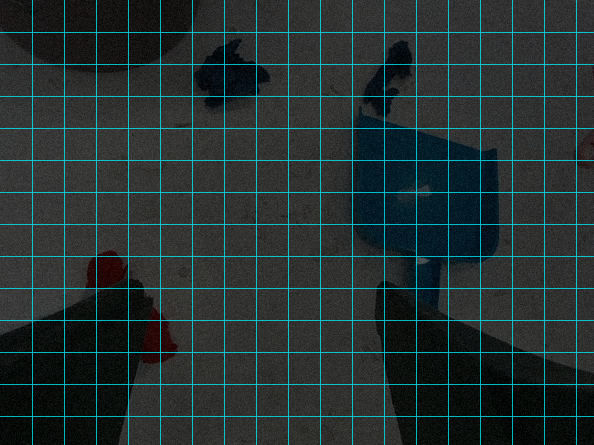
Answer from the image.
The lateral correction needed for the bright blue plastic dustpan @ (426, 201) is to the right.
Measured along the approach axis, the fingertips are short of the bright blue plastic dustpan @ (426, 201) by 158 mm.
